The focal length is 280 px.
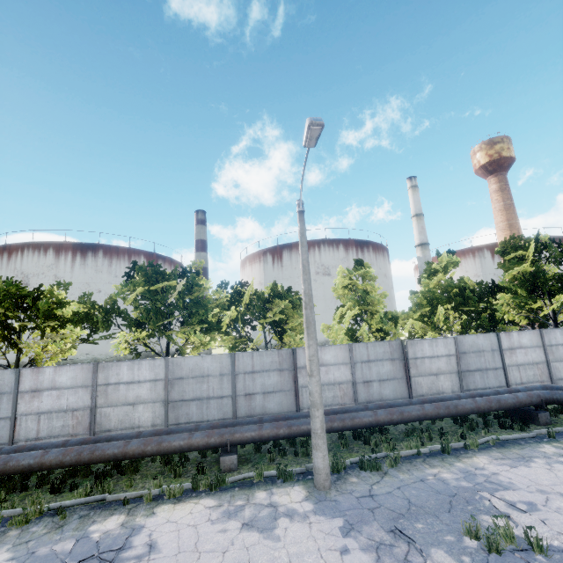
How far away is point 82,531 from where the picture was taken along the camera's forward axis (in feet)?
22.7

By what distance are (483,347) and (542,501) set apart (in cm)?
976

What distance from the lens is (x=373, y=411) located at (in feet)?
35.8

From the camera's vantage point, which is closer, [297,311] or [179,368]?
[179,368]

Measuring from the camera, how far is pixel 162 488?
852cm

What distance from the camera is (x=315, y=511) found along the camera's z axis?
713cm

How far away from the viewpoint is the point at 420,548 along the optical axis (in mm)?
5656

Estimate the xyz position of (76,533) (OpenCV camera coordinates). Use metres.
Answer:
(-5.02, 6.16, 6.88)

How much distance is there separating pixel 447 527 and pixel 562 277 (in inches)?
781

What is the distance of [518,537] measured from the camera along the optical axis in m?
5.77

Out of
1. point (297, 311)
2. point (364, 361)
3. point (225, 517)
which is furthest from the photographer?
point (297, 311)

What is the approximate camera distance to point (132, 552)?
613 centimetres

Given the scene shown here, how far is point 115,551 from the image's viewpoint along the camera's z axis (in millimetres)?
6215

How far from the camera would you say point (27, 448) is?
31.3 feet

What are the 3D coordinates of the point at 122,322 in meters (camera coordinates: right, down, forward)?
(-42.02, 10.83, 74.50)

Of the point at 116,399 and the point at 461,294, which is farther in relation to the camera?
the point at 461,294

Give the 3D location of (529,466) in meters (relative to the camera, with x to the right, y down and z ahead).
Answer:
(7.57, 5.66, 8.60)

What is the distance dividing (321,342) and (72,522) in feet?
238

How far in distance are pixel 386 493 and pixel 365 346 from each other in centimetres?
717

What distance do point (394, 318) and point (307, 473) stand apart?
11.0 m

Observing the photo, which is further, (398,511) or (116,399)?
(116,399)

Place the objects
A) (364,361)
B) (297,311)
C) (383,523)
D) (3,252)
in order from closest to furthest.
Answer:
(383,523), (364,361), (297,311), (3,252)

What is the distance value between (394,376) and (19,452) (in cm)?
1526
